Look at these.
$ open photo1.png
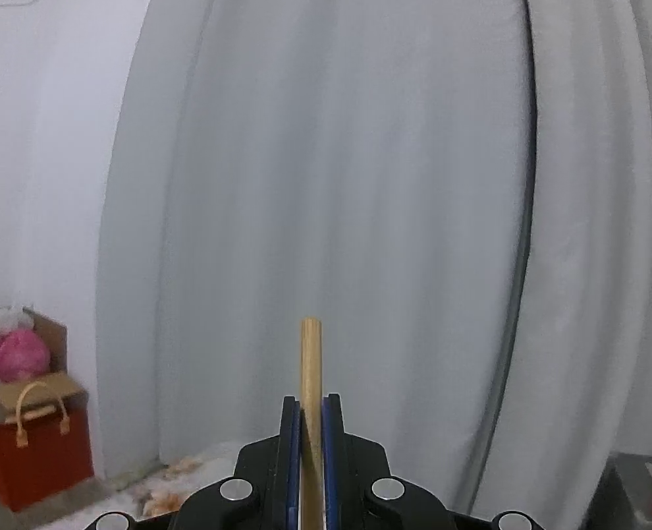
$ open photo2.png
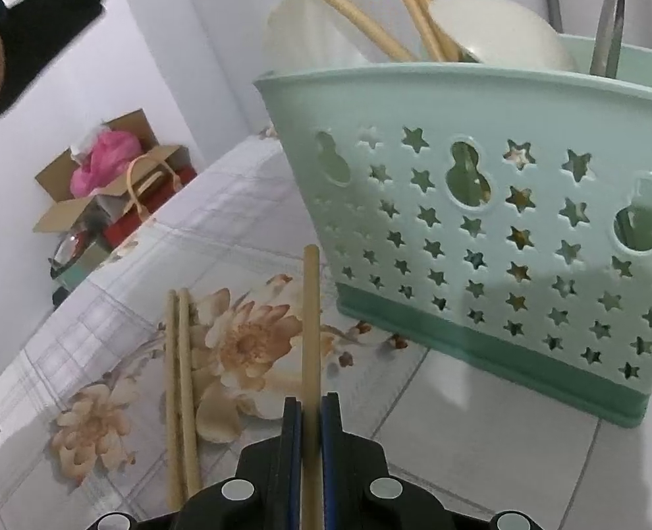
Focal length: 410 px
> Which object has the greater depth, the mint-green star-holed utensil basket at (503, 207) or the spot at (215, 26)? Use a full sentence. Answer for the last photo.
Of the mint-green star-holed utensil basket at (503, 207) and the spot at (215, 26), the camera is farther from the spot at (215, 26).
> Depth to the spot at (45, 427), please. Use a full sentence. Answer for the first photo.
The estimated depth of the spot at (45, 427) from the camera is 89.6cm.
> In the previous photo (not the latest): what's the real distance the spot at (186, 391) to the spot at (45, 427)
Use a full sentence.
A straight line from the spot at (186, 391) to the spot at (45, 427) would be 45.6cm long.
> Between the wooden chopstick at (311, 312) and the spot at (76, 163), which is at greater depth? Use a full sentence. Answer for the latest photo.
Between the wooden chopstick at (311, 312) and the spot at (76, 163), the one lying at greater depth is the spot at (76, 163).
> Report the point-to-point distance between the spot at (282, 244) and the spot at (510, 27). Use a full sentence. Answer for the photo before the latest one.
The direct distance between the spot at (282, 244) and the spot at (510, 27) works out to 76.4cm.
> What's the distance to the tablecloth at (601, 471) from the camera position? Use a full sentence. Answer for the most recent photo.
The distance between the lens and the tablecloth at (601, 471) is 13.0cm.
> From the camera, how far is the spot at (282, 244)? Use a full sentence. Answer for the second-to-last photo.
The spot at (282, 244) is at a depth of 97.7cm.
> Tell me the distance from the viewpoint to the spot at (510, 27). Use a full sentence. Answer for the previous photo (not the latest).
The camera is separated from the spot at (510, 27) by 75.9cm.
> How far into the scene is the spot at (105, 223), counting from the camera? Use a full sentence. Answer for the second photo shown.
The spot at (105, 223) lies at roughly 118.8cm from the camera.
